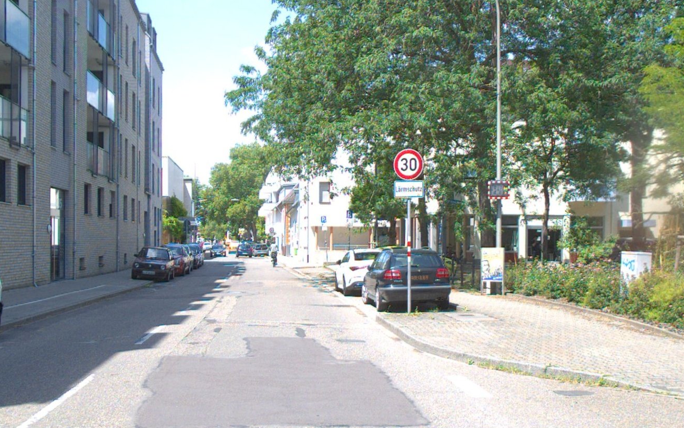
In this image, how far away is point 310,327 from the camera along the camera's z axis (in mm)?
15663

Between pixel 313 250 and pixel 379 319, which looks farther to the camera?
pixel 313 250

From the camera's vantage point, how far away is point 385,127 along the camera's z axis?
25644 mm

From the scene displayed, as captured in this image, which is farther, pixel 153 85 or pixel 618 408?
pixel 153 85

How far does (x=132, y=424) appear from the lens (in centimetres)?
720

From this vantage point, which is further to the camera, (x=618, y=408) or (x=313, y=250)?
(x=313, y=250)

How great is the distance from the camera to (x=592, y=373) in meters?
9.85

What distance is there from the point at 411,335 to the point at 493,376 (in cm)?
388

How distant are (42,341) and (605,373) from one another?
29.0 feet

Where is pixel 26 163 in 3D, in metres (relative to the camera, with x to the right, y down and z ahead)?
(-10.00, -1.54, 26.39)

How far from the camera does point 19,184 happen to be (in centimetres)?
2574

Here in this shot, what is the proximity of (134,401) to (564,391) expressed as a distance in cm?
458

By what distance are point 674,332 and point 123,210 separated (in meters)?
33.8

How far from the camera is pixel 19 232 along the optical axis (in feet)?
83.7

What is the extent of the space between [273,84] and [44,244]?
973cm

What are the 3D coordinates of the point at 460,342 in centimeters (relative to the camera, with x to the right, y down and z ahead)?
(183, 188, 1304)

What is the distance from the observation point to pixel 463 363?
11453 millimetres

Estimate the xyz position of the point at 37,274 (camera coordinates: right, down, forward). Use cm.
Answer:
(-1002, 190, 2724)

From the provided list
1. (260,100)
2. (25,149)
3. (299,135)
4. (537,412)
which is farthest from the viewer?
(260,100)

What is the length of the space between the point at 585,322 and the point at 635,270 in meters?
2.36

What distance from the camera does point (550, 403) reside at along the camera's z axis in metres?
8.34

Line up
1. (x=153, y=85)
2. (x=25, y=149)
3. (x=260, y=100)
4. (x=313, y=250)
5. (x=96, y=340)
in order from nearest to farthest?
(x=96, y=340), (x=25, y=149), (x=260, y=100), (x=153, y=85), (x=313, y=250)

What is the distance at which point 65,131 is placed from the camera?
32.2 meters
